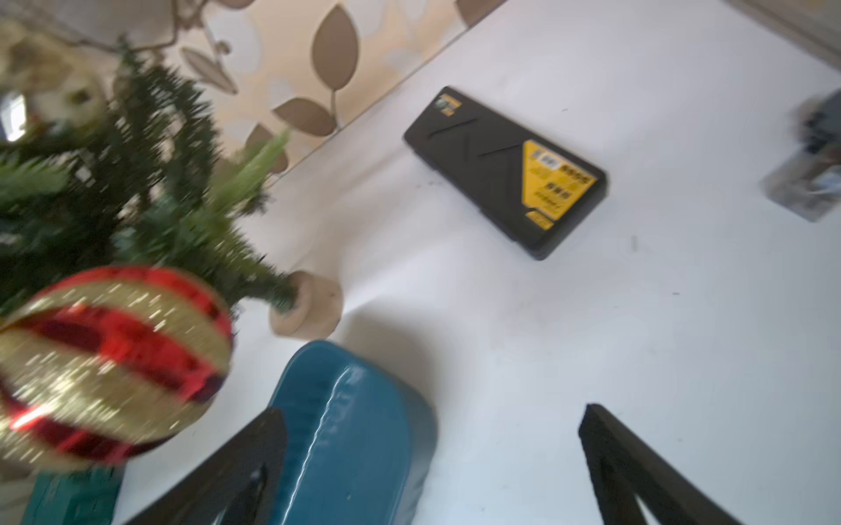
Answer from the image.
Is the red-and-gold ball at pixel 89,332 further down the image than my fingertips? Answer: No.
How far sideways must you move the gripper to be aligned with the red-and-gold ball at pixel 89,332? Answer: 4.8 in to the left.
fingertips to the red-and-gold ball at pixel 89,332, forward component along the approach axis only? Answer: 0.7 in.
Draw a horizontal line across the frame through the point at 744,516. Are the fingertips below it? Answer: No.
